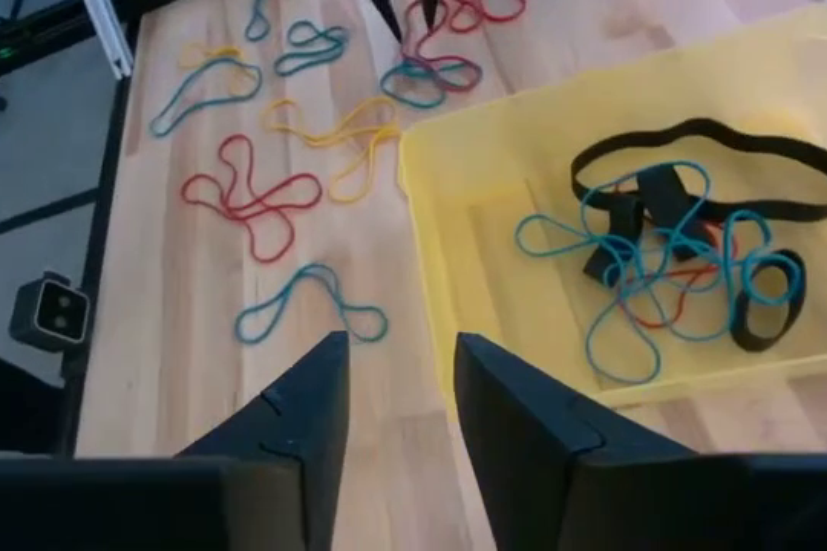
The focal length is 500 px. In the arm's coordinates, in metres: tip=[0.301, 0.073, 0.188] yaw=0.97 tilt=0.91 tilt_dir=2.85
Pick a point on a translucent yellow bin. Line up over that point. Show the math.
Translucent yellow bin: pixel (766, 78)
Spot straight below the gripper: (512, 464)
Gap right in the picture ≈ 0.180 m
Gap up in the picture ≈ 0.211 m
Picture right, in the arm's axes = (cos(yaw), sin(yaw)) = (cos(0.97), sin(0.97)) = (0.565, 0.825)
Picture up, in the arm's axes = (-sin(yaw), cos(yaw)) = (-0.825, 0.565)
Move = gap right · picture right + gap up · picture up = 0.180 · (0.565, 0.825) + 0.211 · (-0.825, 0.565) = (-0.072, 0.268) m
Goal = tip + move = (0.301, 0.073) + (-0.072, 0.268) = (0.229, 0.341) m
Distance to move = √((-0.072)² + 0.268²) = 0.278 m
Lined up before moving (within 0.02 m)? 0.278 ≥ 0.02, so no
